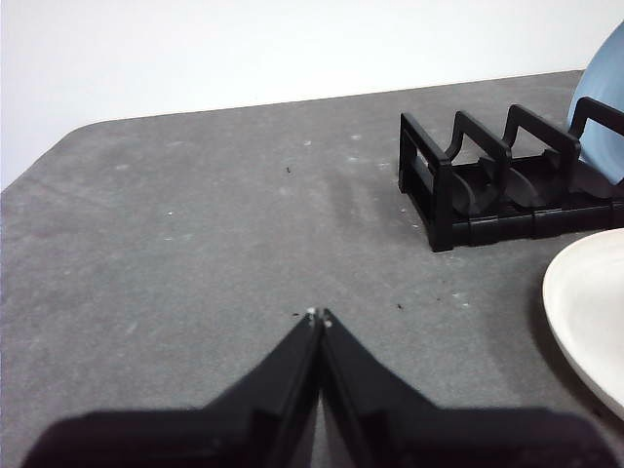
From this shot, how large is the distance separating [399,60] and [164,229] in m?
0.513

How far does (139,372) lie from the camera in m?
0.275

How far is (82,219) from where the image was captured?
45.0 cm

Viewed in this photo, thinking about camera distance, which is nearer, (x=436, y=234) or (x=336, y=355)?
(x=336, y=355)

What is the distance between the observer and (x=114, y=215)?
1.481 feet

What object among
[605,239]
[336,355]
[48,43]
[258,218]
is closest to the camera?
[336,355]

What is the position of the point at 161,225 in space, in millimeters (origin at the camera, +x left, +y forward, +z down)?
(152, 426, -9)

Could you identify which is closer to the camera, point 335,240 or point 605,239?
point 605,239

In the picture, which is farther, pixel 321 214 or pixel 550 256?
pixel 321 214

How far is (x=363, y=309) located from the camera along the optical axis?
0.307 meters

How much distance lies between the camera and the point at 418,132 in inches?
14.91

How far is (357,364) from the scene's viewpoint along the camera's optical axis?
0.310 ft

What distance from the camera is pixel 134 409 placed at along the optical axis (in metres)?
0.253

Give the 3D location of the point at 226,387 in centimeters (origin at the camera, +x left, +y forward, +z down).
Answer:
(5.4, 26.0, 9.0)

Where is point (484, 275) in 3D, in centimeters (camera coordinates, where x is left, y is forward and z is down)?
(-12.2, 32.9, 3.0)

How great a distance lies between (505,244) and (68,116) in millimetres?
706

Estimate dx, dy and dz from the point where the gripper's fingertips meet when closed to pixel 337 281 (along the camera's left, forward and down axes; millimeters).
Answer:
(-14, 202, 9)

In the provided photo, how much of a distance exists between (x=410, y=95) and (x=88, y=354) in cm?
61.3

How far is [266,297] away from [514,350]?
0.551 ft

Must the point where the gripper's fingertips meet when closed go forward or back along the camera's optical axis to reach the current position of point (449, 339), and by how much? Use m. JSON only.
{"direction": "forward", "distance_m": 0.146}

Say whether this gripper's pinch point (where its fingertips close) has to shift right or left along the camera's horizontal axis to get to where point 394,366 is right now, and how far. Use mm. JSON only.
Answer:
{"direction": "right", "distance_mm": 45}

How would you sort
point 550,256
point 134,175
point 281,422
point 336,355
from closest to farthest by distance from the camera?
point 281,422 → point 336,355 → point 550,256 → point 134,175

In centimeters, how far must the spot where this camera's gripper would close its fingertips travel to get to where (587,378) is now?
16.5

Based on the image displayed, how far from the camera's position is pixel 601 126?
0.431 m

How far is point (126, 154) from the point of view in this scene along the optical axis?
60.0 centimetres

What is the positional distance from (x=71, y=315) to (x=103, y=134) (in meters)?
0.445

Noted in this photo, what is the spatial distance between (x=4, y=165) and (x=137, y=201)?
451 millimetres
